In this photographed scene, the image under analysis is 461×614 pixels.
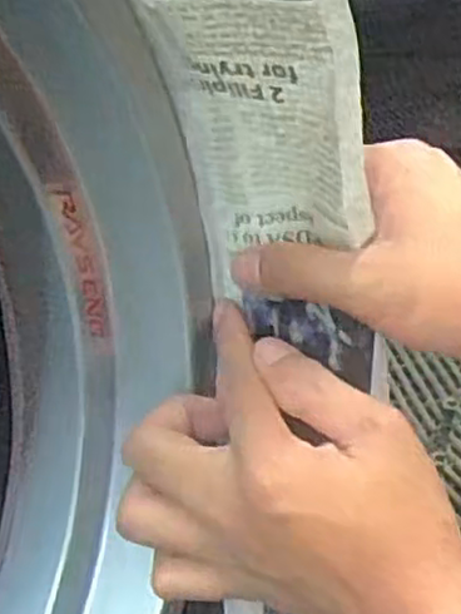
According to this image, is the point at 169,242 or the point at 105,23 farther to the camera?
the point at 169,242

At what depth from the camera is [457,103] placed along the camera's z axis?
141.5cm

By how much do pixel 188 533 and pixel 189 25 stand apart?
0.621 ft

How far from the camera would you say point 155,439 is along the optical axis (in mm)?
348

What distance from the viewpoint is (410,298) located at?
0.310 meters

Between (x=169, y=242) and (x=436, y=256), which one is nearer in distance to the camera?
(x=436, y=256)

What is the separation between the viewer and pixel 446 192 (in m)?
0.316

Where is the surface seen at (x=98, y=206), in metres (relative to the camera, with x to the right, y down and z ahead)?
(-0.052, -0.040, 0.355)

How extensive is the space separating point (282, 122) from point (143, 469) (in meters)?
0.144

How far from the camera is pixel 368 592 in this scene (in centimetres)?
30.3

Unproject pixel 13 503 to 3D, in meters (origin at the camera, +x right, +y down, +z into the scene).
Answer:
(-0.094, 0.085, 0.390)

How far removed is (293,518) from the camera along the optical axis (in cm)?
31.0

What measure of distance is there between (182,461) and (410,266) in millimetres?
115

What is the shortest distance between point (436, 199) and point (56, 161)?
0.144 m

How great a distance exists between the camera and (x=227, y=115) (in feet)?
1.086

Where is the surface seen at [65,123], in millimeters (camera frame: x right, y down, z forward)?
(-60, -68, 330)

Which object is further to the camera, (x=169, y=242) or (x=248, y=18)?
(x=169, y=242)

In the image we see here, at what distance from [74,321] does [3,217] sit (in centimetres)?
5.5

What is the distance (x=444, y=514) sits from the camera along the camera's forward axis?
0.309 meters

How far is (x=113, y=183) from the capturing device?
0.350 m
